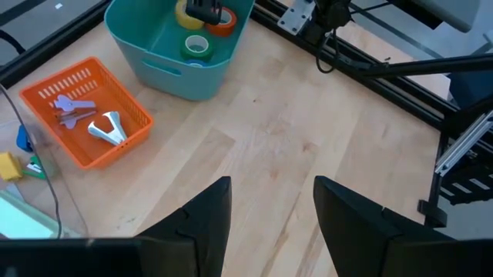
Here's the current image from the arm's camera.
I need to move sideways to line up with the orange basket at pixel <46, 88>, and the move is 12.1 inches left.
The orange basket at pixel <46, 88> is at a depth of 14.2 inches.
